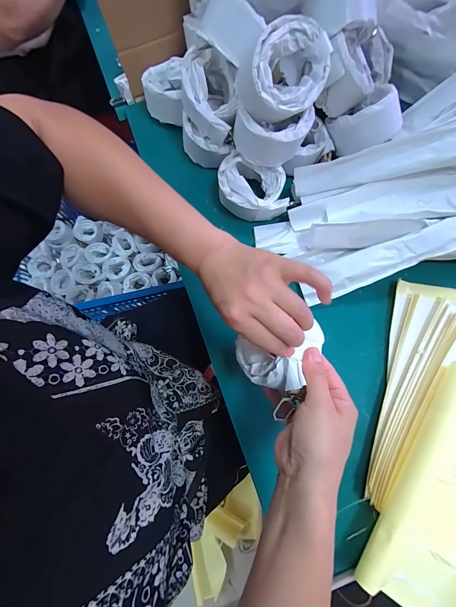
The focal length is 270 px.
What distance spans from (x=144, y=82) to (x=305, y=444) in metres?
0.525

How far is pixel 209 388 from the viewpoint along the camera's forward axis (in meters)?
0.473

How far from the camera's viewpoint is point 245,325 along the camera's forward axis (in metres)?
0.219

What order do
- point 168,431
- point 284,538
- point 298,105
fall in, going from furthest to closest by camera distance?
point 298,105 → point 168,431 → point 284,538

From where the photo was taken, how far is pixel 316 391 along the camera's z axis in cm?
23.3

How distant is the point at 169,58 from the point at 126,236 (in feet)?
2.540

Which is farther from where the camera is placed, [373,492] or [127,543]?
[373,492]

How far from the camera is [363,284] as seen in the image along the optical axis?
1.232 ft

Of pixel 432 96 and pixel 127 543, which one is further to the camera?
pixel 432 96

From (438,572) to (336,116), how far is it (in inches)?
23.42

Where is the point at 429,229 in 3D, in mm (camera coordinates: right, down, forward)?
(262, -97, 354)

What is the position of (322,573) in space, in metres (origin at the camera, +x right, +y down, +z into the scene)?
(0.068, 0.197, 0.201)

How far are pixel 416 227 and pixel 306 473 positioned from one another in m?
0.333

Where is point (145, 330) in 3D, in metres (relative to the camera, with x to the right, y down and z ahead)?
(-0.171, 0.055, 0.569)

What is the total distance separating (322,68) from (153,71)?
0.899 feet

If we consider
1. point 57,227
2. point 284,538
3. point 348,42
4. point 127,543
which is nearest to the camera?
point 127,543

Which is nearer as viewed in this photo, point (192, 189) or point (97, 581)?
point (97, 581)

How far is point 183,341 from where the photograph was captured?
0.578m

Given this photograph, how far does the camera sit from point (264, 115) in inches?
13.13

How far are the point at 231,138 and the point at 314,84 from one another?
124 mm

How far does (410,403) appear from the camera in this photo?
351 millimetres

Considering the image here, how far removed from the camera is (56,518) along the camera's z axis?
175mm

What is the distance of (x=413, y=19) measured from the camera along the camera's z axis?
1.306 feet
